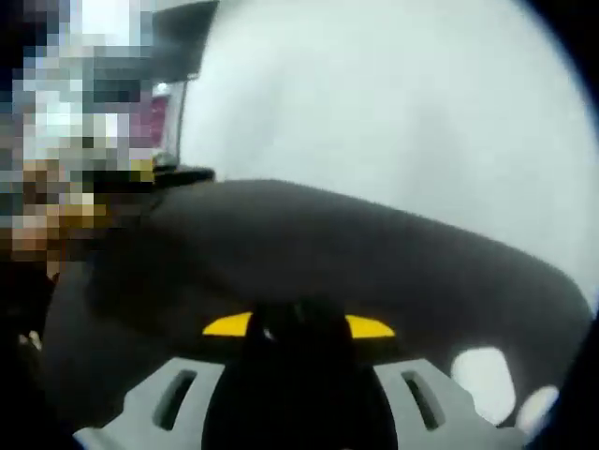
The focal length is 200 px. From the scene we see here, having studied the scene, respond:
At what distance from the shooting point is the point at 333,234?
0.928ft

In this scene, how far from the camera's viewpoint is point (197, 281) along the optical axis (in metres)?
0.152

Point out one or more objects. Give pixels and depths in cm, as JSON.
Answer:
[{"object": "lit screen", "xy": [154, 117], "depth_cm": 49.3}]

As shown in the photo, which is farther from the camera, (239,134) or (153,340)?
(239,134)

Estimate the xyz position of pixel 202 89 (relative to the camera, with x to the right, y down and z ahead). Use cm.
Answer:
(-77.7, -108.6, 116.4)

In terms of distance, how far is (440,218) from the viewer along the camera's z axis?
0.426 metres

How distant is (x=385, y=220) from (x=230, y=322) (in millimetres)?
358

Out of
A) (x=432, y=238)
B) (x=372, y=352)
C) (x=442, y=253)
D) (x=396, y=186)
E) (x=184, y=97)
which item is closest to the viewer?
(x=372, y=352)

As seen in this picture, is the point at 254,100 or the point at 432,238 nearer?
the point at 432,238

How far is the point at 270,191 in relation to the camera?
569mm

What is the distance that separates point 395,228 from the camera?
33.3 centimetres

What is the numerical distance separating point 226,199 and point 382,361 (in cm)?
45.3

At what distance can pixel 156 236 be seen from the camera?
0.222 meters

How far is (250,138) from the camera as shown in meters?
0.900

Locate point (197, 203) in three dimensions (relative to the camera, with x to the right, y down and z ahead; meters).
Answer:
(-0.222, -0.048, 0.389)

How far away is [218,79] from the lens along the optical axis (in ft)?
3.276

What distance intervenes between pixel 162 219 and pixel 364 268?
0.322m

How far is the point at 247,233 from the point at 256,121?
787 mm
